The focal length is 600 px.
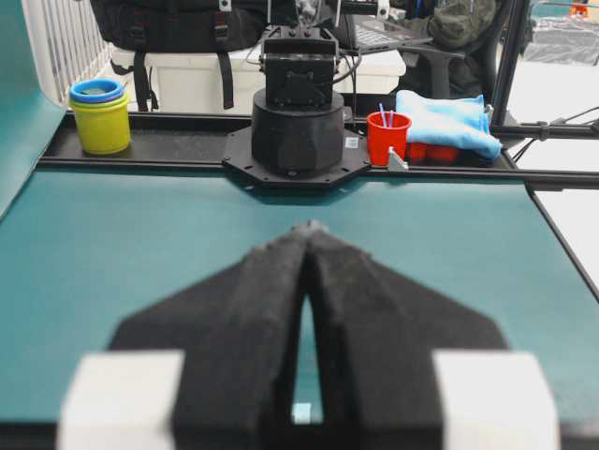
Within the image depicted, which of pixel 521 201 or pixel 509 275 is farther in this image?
pixel 521 201

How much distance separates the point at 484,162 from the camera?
2.394 feet

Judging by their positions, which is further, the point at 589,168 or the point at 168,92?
the point at 168,92

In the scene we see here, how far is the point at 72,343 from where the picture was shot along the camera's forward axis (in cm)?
44.6

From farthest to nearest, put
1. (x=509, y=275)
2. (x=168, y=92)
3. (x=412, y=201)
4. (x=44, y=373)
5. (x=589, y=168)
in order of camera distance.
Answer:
(x=168, y=92)
(x=589, y=168)
(x=412, y=201)
(x=509, y=275)
(x=44, y=373)

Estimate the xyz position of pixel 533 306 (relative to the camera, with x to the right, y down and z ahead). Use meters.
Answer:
(0.203, 0.070, 0.493)

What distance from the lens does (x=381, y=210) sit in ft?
2.035

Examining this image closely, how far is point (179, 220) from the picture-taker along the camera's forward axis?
23.53 inches

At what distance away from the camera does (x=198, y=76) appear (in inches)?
59.92

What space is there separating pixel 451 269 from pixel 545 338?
4.06 inches

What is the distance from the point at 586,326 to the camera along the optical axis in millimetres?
471

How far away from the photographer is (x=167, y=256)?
545 mm

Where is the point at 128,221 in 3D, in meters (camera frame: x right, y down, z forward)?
(-0.160, 0.001, 0.595)

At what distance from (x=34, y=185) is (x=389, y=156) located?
1.311ft

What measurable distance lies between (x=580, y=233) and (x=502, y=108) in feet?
0.805

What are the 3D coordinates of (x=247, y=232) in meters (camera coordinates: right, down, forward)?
(-0.040, 0.011, 0.582)

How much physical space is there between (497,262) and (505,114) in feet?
1.117

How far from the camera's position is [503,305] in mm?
494

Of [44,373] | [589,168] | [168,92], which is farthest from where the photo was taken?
[168,92]

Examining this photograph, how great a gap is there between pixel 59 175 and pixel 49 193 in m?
0.041

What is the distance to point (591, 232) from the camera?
2.035 feet

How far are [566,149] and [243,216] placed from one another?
0.491m

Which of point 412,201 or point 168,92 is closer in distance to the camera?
point 412,201
